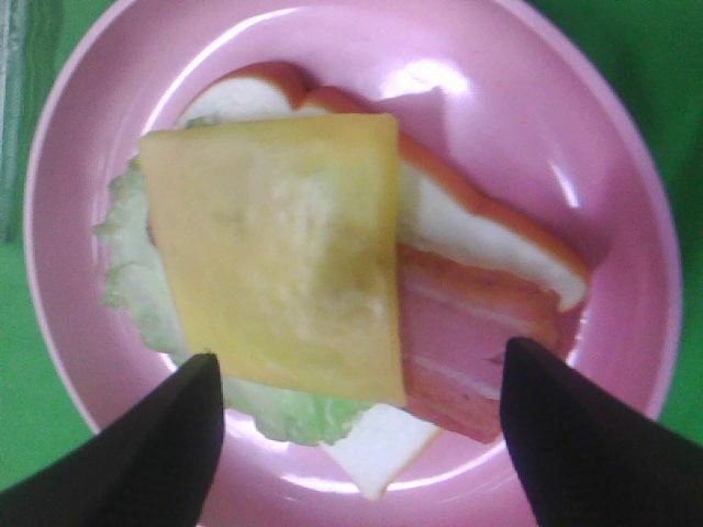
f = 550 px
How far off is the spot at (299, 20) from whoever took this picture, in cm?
about 16.4 cm
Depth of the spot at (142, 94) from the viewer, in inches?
about 7.2 in
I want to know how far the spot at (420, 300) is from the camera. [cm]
about 15.4 cm
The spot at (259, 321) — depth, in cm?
about 16.2 cm
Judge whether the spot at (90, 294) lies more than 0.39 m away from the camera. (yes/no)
no
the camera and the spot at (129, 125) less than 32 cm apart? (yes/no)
yes
